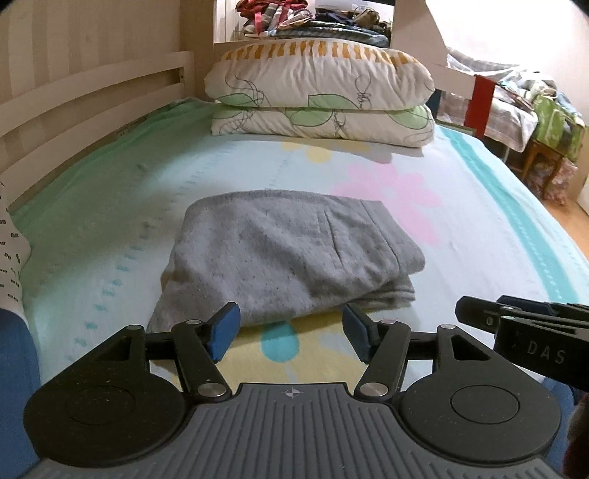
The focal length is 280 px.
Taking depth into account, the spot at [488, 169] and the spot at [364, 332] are 81.5 cm apart.
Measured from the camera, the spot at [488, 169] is 63.6 cm away.
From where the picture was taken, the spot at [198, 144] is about 61.4 cm away.
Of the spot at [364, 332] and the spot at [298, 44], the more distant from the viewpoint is the spot at [298, 44].
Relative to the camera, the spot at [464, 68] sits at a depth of 119.9 cm.
